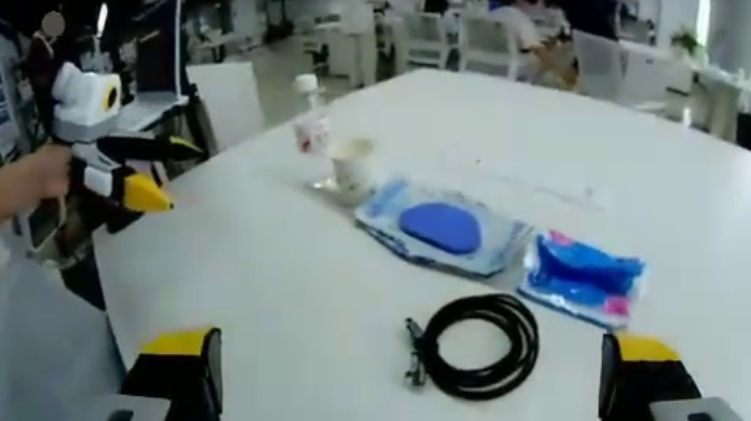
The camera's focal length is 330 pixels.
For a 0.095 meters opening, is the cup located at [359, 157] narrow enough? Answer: yes
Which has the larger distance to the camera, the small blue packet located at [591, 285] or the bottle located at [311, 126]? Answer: bottle
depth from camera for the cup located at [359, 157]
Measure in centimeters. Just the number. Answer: 42.4
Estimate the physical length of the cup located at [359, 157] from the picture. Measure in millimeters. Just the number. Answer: 93
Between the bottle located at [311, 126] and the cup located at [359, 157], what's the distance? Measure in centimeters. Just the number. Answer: 10.0
